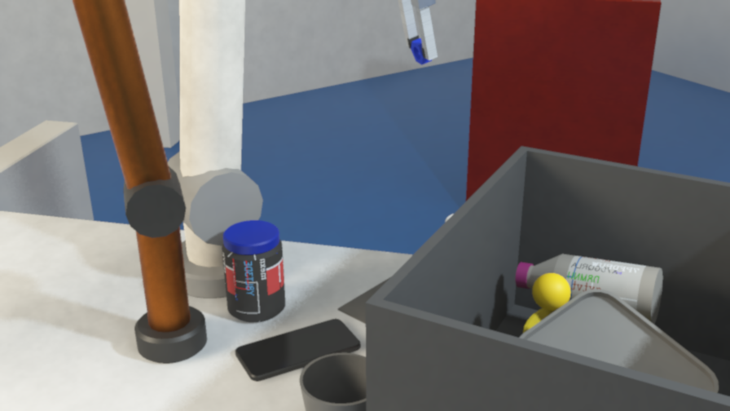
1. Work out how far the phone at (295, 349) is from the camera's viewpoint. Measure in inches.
39.2
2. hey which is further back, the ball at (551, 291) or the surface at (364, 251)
surface at (364, 251)
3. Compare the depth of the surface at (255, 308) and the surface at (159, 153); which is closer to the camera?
surface at (159, 153)
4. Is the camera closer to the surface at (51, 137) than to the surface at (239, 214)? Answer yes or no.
No
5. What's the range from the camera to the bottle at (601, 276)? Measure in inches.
36.0
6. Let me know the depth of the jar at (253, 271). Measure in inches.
40.3
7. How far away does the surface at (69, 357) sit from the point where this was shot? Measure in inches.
39.3
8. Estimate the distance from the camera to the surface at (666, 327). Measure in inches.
39.4
